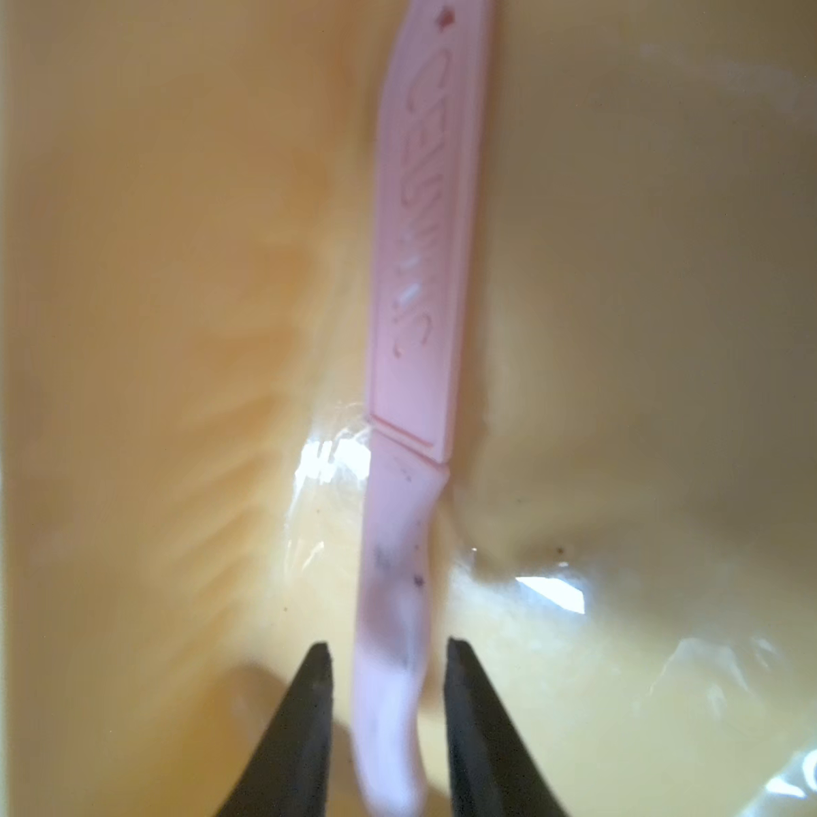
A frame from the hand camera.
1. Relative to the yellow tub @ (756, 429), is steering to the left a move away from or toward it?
away from
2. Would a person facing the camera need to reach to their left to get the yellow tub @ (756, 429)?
yes
